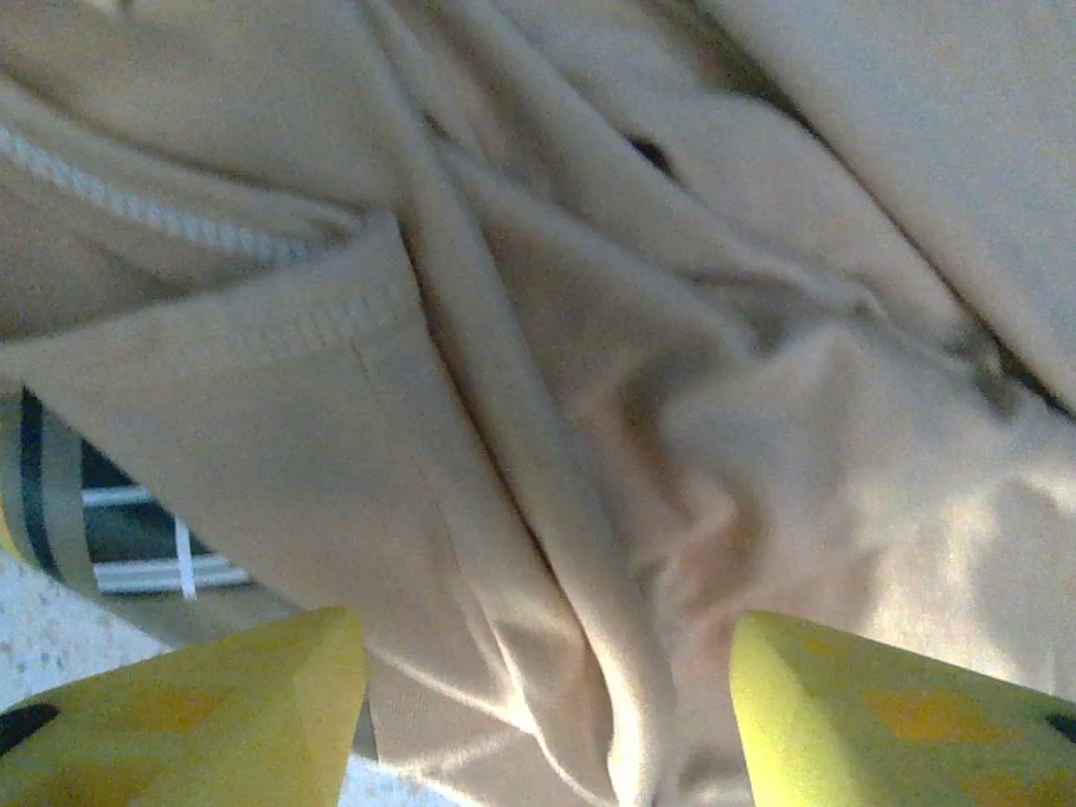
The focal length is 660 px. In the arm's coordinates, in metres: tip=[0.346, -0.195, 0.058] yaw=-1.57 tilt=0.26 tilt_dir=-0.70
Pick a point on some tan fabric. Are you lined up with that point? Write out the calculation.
Tan fabric: pixel (498, 318)
Spot straight below the gripper: (521, 549)
Gap right in the picture ≈ -0.003 m
Gap up in the picture ≈ 0.043 m
Picture right, in the arm's axes = (cos(yaw), sin(yaw)) = (cos(-1.57), sin(-1.57)) = (0.001, -1.000)
Picture up, in the arm's axes = (-sin(yaw), cos(yaw)) = (1.000, 0.001)
Move = gap right × picture right + gap up × picture up = -0.003 × (0.001, -1.000) + 0.043 × (1.000, 0.001) = (0.043, 0.003) m
Target = tip + move = (0.346, -0.195) + (0.043, 0.003) = (0.389, -0.192) m
Length of the move = √(0.043² + 0.003²) = 0.043 m
Lined up (within 0.02 m)? 0.043 ≥ 0.02, so no
